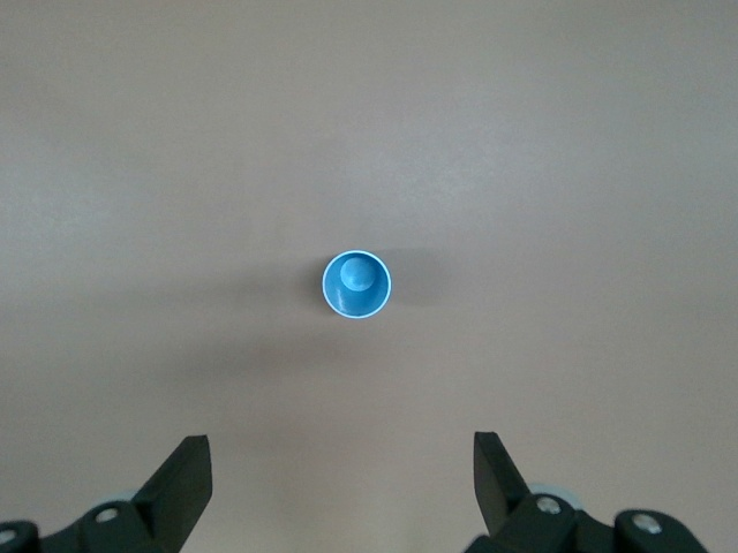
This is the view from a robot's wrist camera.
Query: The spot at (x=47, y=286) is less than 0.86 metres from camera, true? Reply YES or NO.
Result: YES.
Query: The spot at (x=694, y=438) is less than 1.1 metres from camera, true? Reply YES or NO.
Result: YES.
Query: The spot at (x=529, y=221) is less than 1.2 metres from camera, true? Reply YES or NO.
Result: YES.
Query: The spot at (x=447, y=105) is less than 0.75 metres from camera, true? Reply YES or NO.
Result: YES.
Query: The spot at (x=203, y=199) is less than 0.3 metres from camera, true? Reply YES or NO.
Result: NO.
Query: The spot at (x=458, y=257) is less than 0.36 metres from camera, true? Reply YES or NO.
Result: NO.
